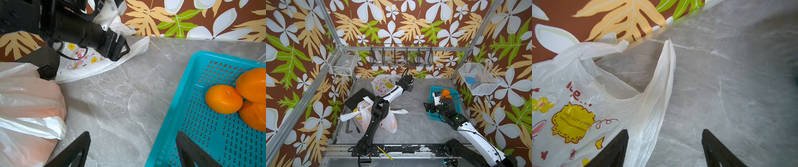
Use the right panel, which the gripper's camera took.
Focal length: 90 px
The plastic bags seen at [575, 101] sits 24.4 centimeters from the gripper's fingertips.
